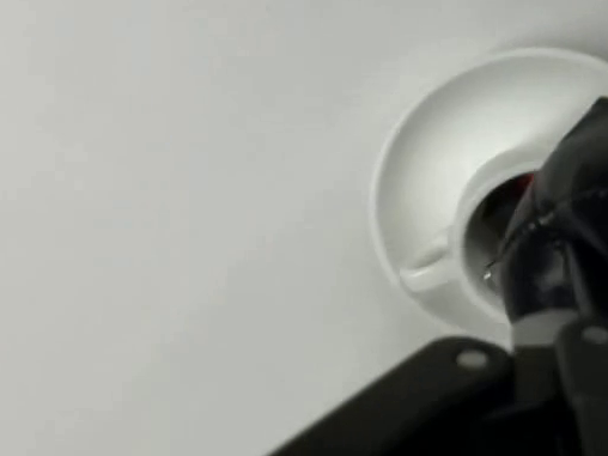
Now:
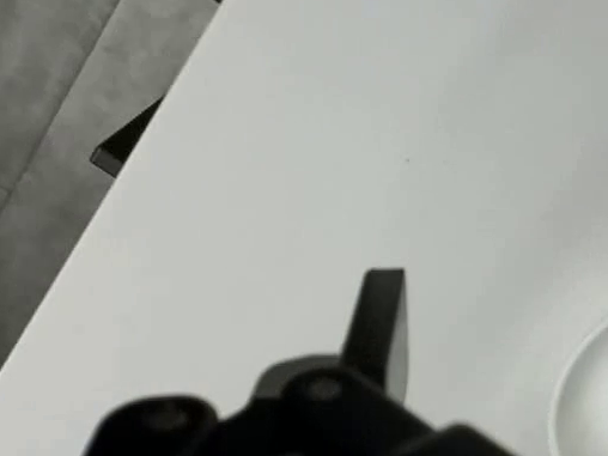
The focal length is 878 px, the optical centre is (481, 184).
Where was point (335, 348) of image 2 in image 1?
[131, 128]
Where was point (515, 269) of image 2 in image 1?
[331, 44]
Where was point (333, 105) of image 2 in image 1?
out of view
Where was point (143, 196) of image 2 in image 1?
out of view
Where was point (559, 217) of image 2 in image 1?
out of view
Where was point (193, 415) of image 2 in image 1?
on the gripper
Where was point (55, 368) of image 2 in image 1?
out of view
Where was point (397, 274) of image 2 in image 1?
on the gripper
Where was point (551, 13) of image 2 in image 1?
out of view
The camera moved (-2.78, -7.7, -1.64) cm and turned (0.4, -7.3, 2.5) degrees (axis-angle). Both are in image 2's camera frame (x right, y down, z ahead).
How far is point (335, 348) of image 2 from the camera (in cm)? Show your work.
Same point in image 1: (131, 128)
Lens distortion: small
Corrected for the turn = (131, 128) rotated by (-0.4, 7.3, -2.5) degrees = (253, 149)
Disparity in y = 149 − 348 = -199 px
Pixels from centre = 149 − 184 = -35 px
Depth = (focal length × move down − pixels from centre × move ahead) / disparity = (878 × (-7.7) − (-35) × (-1.64)) / (-199) = (-6760.6 − 57.4) / (-199) = -6818 / (-199) = 34.3 cm
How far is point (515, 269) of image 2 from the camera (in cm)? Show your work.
Same point in image 1: (331, 44)
Lens distortion: small
Corrected for the turn = (331, 44) rotated by (-0.4, 7.3, -2.5) degrees = (439, 56)
Disparity in y = 56 − 269 = -213 px
Pixels from centre = 56 − 184 = -128 px
Depth = (focal length × move down − pixels from centre × move ahead) / disparity = (878 × (-7.7) − (-128) × (-1.64)) / (-213) = (-6760.6 − 209.92) / (-213) = -6970.52 / (-213) = 32.7 cm
